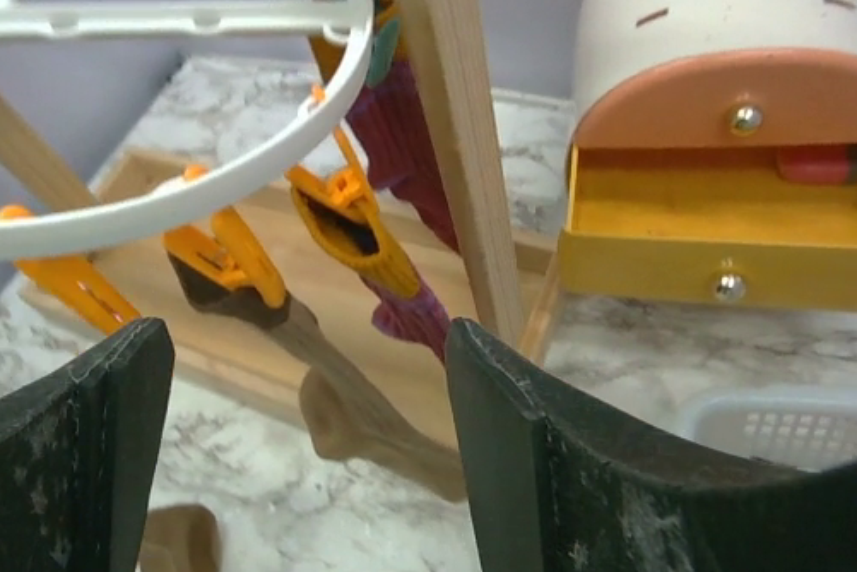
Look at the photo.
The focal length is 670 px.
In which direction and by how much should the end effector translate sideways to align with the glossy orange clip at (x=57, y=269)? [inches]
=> left: 3.5 in
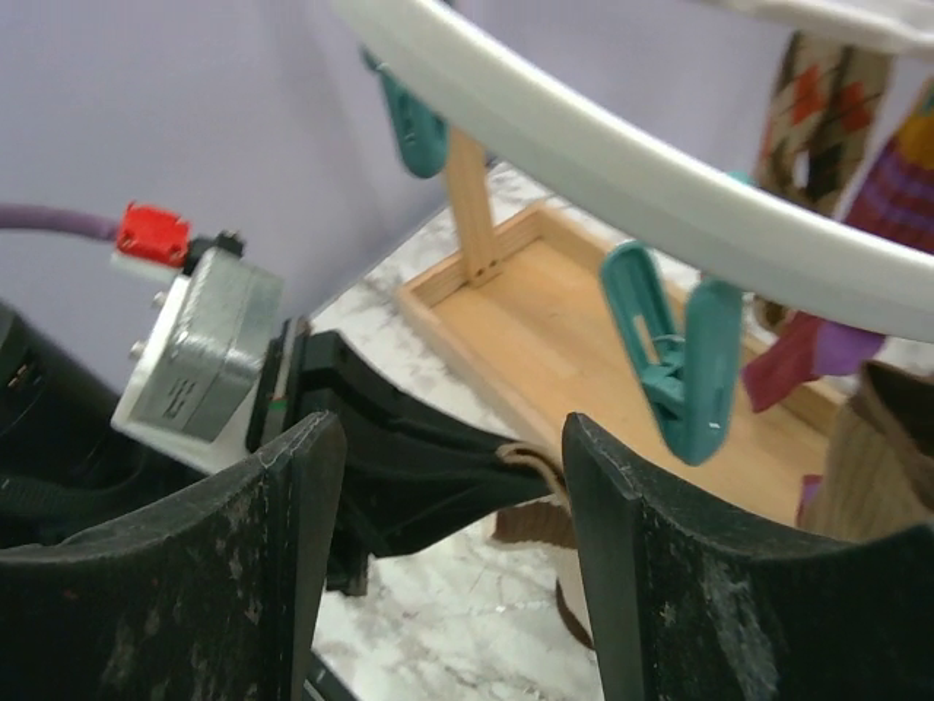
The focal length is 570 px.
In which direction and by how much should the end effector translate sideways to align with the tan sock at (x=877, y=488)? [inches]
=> right: 6.4 in
